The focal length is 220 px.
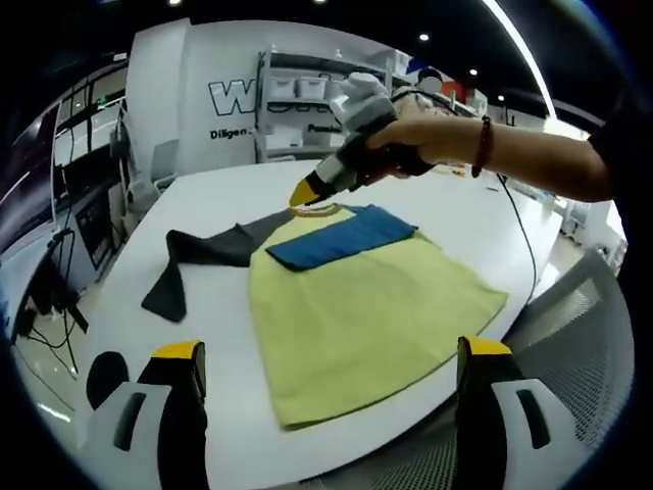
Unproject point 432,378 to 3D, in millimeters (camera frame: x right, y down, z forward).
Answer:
(104, 137, 175)

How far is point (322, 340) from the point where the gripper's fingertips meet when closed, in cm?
10.7

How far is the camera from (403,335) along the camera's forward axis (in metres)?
0.224

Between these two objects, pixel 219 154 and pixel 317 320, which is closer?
pixel 317 320

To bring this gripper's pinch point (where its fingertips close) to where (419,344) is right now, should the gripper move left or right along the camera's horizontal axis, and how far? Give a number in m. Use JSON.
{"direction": "right", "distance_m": 0.102}

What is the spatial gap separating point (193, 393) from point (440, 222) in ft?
1.924

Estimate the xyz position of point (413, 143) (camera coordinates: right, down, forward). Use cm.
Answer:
(9.2, -11.3, 21.1)

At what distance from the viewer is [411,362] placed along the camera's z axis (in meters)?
0.192

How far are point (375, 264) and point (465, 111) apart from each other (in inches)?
185.84

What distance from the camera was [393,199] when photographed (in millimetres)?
640

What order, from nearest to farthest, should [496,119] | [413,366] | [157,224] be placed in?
[413,366] → [157,224] → [496,119]

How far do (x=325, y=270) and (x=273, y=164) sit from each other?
89.4 cm

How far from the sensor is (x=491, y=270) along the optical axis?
0.339m

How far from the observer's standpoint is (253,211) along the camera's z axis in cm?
49.7

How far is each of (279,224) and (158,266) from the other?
25.9cm

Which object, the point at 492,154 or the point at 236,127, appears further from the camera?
the point at 236,127

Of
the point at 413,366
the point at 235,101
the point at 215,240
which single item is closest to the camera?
the point at 413,366

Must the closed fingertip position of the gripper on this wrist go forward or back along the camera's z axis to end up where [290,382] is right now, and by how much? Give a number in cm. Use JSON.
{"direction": "forward", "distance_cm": 4.7}

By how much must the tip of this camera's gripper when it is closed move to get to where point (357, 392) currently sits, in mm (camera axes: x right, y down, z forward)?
(27, 86, 41)

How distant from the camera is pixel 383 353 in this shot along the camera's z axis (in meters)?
0.203

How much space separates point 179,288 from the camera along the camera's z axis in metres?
0.249

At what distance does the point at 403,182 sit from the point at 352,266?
66.6cm

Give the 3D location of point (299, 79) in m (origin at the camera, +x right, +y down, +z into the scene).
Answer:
(-0.333, -1.725, 1.753)

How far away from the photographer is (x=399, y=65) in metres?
2.052

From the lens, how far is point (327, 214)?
485mm

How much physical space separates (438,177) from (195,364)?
1.311 m

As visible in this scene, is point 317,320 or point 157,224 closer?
point 317,320
